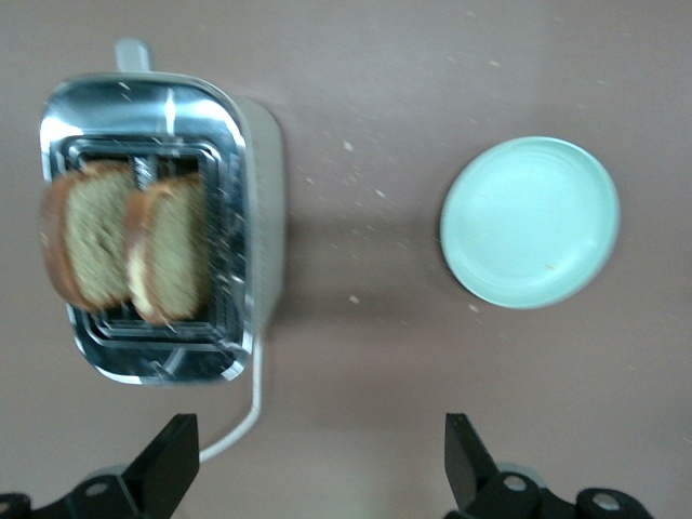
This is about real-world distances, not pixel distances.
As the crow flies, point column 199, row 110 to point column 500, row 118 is 0.327m.
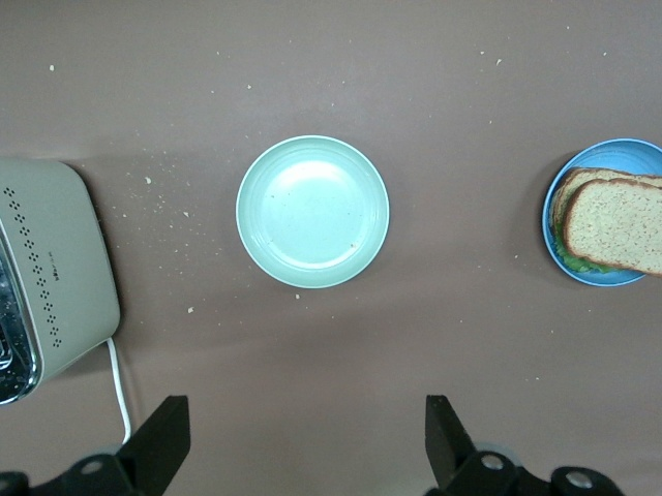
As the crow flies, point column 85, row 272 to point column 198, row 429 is 0.281m.
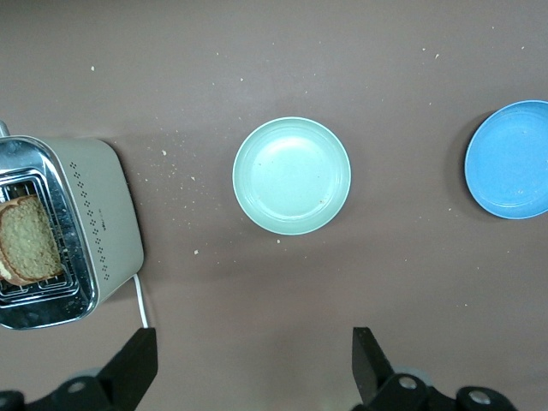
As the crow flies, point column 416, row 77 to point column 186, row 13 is 0.389m.
